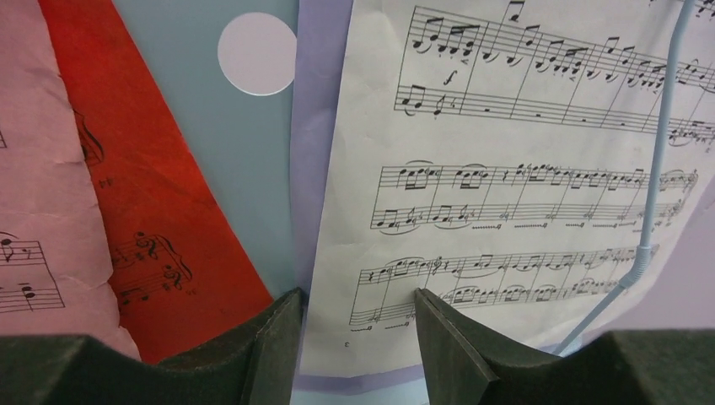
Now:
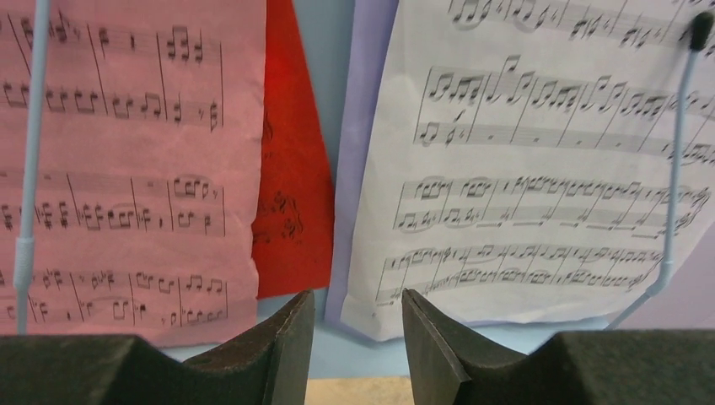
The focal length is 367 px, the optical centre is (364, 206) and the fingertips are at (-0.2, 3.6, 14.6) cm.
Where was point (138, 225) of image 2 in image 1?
out of view
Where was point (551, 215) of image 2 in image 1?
[555, 214]
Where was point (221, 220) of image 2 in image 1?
[51, 287]
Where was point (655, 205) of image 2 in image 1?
[655, 194]
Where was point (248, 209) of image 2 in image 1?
[94, 264]
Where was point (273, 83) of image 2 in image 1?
[78, 69]
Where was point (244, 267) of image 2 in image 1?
[109, 340]
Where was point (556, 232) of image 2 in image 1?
[561, 235]
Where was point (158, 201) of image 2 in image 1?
out of view
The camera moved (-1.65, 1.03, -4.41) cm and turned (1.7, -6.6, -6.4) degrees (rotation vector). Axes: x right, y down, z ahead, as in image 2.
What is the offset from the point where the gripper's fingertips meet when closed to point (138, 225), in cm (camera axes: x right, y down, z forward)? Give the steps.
Match in image 1: out of view, so can't triangulate
Estimated depth ≈ 14.9 cm
Right of the camera = (x - centre x) × depth / focal length = (138 - 364) × 14.9 / 367 = -9.2 cm
Down from the camera = (y - centre y) × depth / focal length = (225 - 206) × 14.9 / 367 = 0.8 cm
Offset = (right, down, depth) - fingertips = (-9.2, 0.8, 14.9) - (-0.2, 3.6, 14.6) = (-9.0, -2.8, 0.3) cm
Between the fingers? no
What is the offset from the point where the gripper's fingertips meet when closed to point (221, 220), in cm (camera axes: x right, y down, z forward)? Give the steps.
Match in image 1: (51, 287)
Lens distortion: small
Without the rotation = (51, 287) rotated by (-1.7, 6.6, 6.4) degrees = (110, 261)
Shift in x = 110 - 221 = -111 px
Pixels from centre = 110 - 364 = -254 px
Depth = (focal length × move right - pixels from centre × move ahead) / shift = (367 × (-1.65) - (-254) × (-4.41)) / (-111) = (-605.55 - 1120.14) / (-111) = -1725.69 / (-111) = 15.5 cm
Right of the camera = (x - centre x) × depth / focal length = (221 - 364) × 15.5 / 367 = -6.0 cm
Down from the camera = (y - centre y) × depth / focal length = (220 - 206) × 15.5 / 367 = 0.6 cm
Offset = (right, down, depth) - fingertips = (-6.0, 0.6, 15.5) - (-0.2, 3.6, 14.6) = (-5.8, -3.0, 0.9) cm
Between the fingers? no
